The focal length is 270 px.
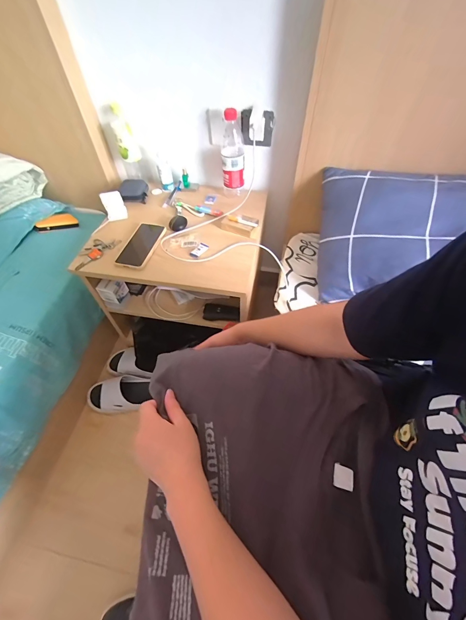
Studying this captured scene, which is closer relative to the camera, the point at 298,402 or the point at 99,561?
the point at 298,402

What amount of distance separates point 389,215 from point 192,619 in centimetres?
77.1

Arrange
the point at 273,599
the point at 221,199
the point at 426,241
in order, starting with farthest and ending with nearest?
the point at 221,199 > the point at 426,241 > the point at 273,599

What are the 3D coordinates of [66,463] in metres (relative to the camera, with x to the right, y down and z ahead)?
(-0.504, 0.465, 0.830)

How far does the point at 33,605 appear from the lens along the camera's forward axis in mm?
641

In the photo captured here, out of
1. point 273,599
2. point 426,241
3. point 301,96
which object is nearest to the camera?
point 273,599

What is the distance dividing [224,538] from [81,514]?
0.675 meters

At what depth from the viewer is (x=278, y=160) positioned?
809mm

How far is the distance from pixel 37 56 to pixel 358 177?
81.6cm

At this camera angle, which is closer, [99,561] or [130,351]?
[99,561]

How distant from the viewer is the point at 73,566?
68.9 centimetres

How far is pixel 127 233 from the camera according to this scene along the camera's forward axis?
0.764m

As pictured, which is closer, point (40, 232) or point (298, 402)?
point (298, 402)

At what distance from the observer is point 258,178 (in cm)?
84.5

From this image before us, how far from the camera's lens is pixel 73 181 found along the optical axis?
0.914 meters

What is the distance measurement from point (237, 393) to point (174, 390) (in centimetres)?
9.2

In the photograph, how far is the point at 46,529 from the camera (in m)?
0.723

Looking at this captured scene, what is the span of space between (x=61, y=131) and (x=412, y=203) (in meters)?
0.951

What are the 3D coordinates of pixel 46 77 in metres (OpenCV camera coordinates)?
(-0.460, -0.575, 0.678)

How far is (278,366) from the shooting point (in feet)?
1.335

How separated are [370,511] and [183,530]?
0.217 metres

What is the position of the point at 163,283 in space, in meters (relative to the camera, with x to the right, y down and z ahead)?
(-0.166, -0.064, 0.653)

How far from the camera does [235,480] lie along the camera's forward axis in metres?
0.346
